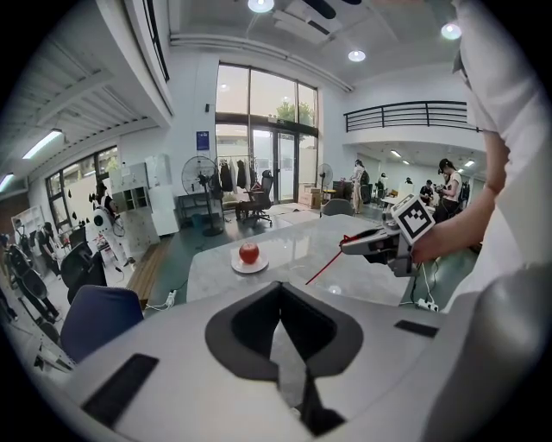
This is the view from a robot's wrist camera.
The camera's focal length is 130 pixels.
Is pixel x=392, y=254 or is pixel x=327, y=173 the farther one from the camera?
=> That would be pixel x=327, y=173.
Is pixel x=178, y=263 farther from the camera than pixel x=252, y=204, or is it the other way around?
=> Pixel x=252, y=204 is further away.
How far off is pixel x=368, y=210 from whoever took this picture? No need to be exact.
=> It's about 4.0 meters away.
How do pixel x=241, y=174 and pixel x=279, y=227 compare, which is closer to the camera?
=> Pixel x=279, y=227 is closer.
Checking: how far is pixel x=241, y=174 from pixel x=327, y=173? No need to be exact.
=> My estimate is 2.7 meters.
If I drew a straight line from pixel x=392, y=254 to pixel x=368, y=210, how long would it be? No need to be exact.
=> Close to 4.8 meters.
